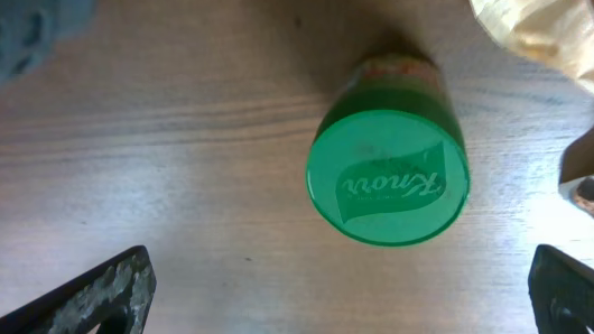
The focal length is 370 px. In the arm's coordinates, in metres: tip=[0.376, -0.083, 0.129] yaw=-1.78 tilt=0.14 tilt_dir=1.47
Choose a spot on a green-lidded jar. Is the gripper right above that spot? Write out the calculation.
Green-lidded jar: at (386, 173)
Going straight down, the gripper lands at: (364, 162)
Error right in the image ≈ 0.009 m
Error up in the image ≈ -0.003 m
Image right, in the arm's axes = (cos(yaw), sin(yaw)) = (cos(-1.78), sin(-1.78)) = (-0.208, -0.978)
Image up, in the arm's axes = (-sin(yaw), cos(yaw)) = (0.978, -0.208)
Move = error right × image right + error up × image up = 0.009 × (-0.208, -0.978) + (-0.003) × (0.978, -0.208) = (-0.005, -0.008) m
Target = tip + move = (0.376, -0.083) + (-0.005, -0.008) = (0.371, -0.091) m
Distance to move = √((-0.005)² + (-0.008)²) = 0.009 m
Lined up (within 0.02 m)? 0.009 < 0.02, so yes
